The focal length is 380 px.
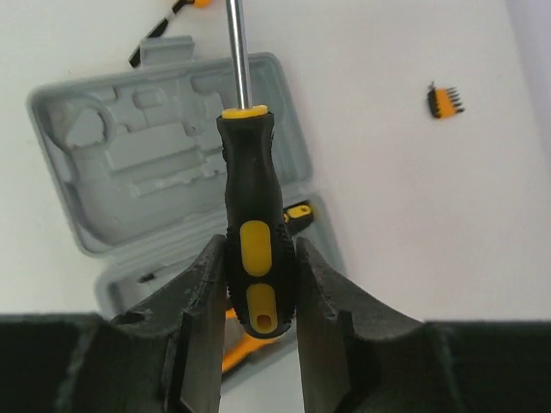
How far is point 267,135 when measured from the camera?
117mm

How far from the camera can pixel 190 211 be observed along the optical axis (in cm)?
29.8

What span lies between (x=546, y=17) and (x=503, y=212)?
0.28 meters

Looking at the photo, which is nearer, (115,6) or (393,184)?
(115,6)

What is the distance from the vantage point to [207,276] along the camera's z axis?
0.331 feet

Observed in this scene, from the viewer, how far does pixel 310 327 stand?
91mm

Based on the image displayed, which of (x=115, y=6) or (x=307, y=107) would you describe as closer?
(x=115, y=6)

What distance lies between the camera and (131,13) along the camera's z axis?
29.4 cm

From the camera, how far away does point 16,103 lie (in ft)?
0.83

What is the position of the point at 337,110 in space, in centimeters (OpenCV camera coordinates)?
(6.4, -9.9, 38.8)

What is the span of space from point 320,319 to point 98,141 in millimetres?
242

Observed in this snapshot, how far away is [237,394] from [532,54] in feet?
2.01

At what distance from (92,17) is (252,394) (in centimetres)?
33.0

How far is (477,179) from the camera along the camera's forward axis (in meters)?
0.49

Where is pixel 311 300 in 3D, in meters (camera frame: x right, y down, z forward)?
(0.009, 0.023, 0.094)

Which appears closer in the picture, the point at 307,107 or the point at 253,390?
the point at 253,390

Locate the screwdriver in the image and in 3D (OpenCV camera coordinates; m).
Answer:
(247,211), at (-0.009, 0.002, 0.120)

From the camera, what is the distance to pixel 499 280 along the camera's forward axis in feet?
1.64
